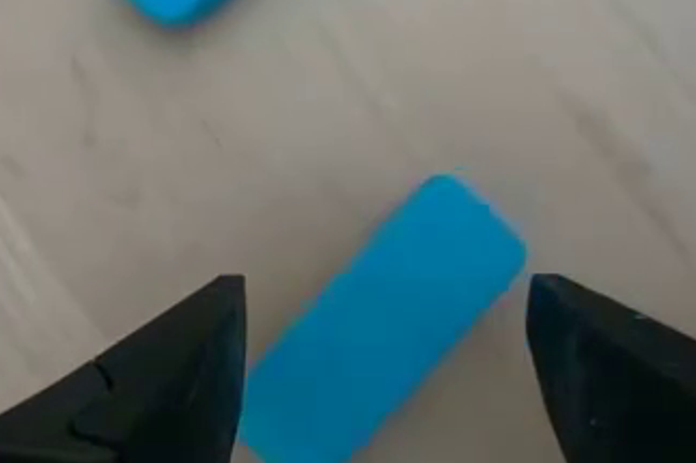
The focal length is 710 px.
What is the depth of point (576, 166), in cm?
13.2
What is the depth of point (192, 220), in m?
0.13
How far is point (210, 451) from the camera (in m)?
0.08
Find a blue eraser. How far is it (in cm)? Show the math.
Location: (352, 358)
Endpoints: (263, 457), (488, 207)
Size in pixels = √((488 − 263)² + (457 − 207)²) = 336 px
Real size ≈ 5.7 cm
Distance from the camera = focal length × real size / size in pixels = 710 × 5.7 / 336 = 12.0 cm
